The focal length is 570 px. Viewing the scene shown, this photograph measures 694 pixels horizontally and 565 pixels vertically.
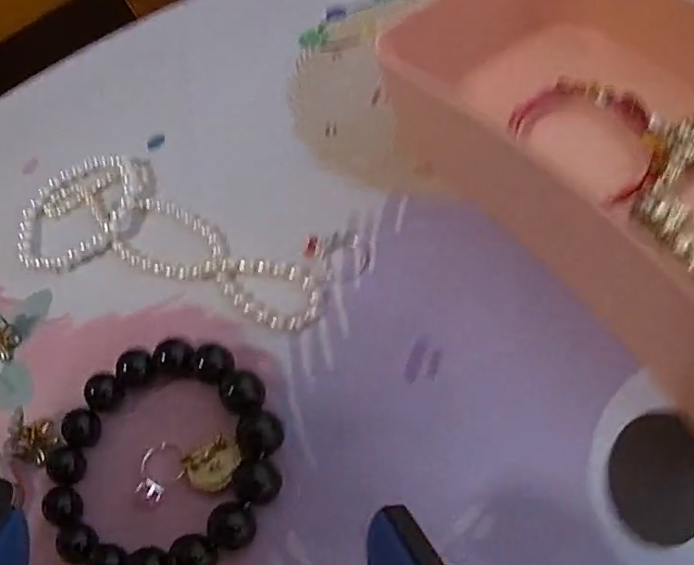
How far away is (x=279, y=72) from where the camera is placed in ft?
0.899

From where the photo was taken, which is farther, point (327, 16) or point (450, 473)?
point (327, 16)

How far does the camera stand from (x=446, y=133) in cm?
18.9

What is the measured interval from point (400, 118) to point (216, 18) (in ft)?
0.580

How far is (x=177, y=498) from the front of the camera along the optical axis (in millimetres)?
170

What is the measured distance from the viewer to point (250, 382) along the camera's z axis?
17.5cm

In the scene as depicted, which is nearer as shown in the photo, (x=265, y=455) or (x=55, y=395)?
(x=265, y=455)

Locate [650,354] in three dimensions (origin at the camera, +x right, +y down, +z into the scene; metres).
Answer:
(0.095, 0.018, 0.156)

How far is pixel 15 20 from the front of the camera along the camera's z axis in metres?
0.666

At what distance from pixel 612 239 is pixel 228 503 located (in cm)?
13.4

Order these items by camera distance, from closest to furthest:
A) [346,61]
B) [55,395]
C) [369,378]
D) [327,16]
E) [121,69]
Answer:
1. [369,378]
2. [55,395]
3. [346,61]
4. [327,16]
5. [121,69]

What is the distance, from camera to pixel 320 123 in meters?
0.246

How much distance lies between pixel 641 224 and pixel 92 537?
0.709 feet

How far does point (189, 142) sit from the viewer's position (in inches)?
10.29

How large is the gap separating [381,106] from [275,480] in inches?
6.47

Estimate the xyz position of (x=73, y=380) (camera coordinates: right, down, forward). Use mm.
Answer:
(-108, 38, 204)

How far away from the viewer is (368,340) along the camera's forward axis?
0.613ft

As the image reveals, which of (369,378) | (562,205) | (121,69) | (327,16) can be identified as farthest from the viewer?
(121,69)

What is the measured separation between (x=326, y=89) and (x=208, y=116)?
0.060 meters

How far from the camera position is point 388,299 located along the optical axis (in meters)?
0.193

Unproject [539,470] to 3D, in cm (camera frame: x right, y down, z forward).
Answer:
(5.9, 5.1, 15.3)

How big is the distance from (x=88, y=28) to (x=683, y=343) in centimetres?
84.5

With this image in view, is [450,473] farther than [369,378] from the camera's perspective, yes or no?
No
